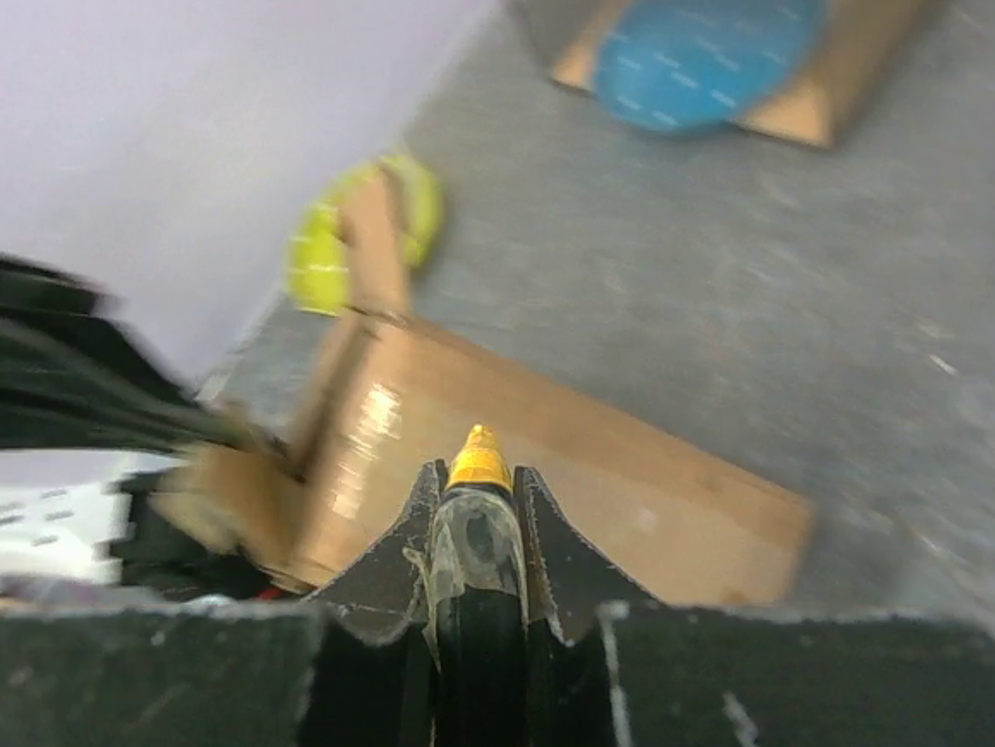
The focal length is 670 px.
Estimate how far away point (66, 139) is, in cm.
61.9
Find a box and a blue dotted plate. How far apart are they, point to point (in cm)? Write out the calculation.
Box: pixel (879, 7), depth ≈ 50.4 cm
Blue dotted plate: pixel (711, 42), depth ≈ 56.0 cm
Offset across the image ≈ 11.0 cm
Depth offset = 56.0 - 50.4 = 5.6 cm
Total distance = √(offset across the image² + depth offset²) = √(11.0² + 5.6²) = 12.3 cm
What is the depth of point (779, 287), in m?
0.469
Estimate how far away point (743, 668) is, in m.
0.032
